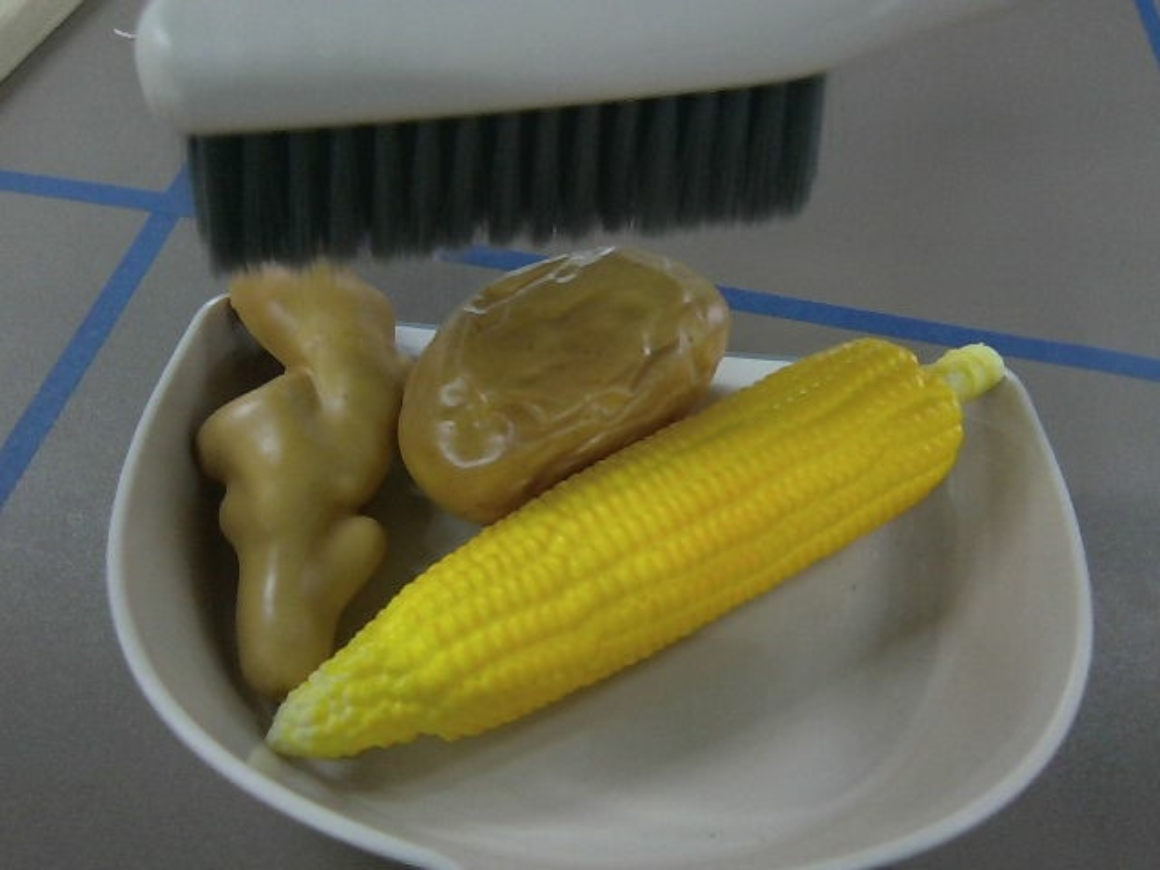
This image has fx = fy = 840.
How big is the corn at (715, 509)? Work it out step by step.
Actual size ~ 20.7 cm
Edges: (279, 750), (997, 355)
Size in the image = sqrt((997 - 279)**2 + (750 - 355)**2) = 819 px
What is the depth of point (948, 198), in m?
0.328
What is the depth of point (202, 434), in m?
0.214
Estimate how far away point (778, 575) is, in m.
0.200
